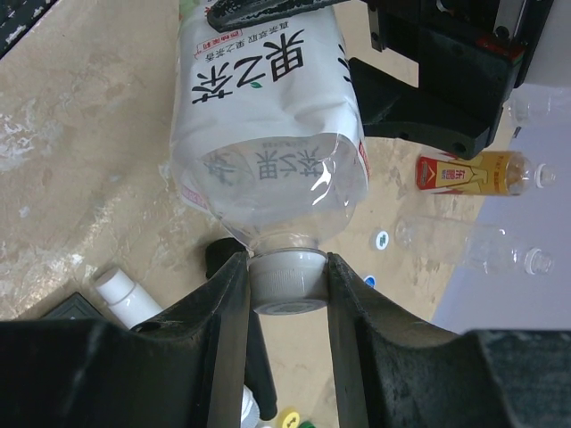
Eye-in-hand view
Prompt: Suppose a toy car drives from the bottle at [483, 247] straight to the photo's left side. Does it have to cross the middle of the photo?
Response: yes

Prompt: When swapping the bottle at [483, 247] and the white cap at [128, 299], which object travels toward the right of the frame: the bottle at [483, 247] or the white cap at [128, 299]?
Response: the white cap

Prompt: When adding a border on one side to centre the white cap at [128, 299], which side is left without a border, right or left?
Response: right

